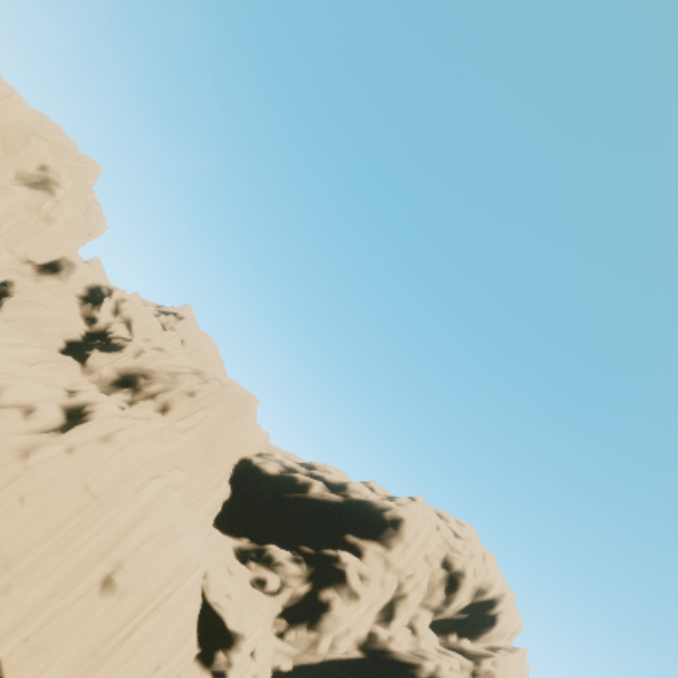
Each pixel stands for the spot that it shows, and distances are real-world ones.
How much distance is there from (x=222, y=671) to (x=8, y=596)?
15408 mm

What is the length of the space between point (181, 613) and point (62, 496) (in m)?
8.57

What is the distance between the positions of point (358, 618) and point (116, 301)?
33715mm

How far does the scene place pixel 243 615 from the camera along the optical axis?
27.5m

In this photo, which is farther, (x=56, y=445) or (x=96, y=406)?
(x=96, y=406)

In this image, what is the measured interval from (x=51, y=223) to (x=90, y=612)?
3447 cm

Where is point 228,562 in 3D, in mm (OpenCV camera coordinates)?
(-7351, 14821, 30885)

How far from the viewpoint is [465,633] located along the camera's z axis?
40.9 meters

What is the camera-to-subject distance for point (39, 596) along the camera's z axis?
18917 mm

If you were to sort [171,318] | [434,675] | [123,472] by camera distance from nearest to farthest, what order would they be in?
[123,472] → [434,675] → [171,318]

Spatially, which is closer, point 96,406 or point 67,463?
point 67,463

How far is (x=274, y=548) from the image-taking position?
3396 cm

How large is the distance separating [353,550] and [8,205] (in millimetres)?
37913

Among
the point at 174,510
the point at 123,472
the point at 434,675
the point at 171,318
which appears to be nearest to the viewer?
the point at 123,472

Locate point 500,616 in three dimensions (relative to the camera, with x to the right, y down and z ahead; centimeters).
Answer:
(1417, 2454, 4096)

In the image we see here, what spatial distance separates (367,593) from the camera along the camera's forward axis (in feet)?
112

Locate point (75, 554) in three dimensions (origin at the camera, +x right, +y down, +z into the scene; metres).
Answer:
(-11.66, 9.56, 20.58)

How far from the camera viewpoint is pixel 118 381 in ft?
111

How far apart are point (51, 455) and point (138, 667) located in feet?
34.8

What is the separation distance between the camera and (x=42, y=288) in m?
39.8

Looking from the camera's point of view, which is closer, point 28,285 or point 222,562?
point 222,562

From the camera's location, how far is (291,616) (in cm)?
3264

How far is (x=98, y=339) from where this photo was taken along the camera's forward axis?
40618mm
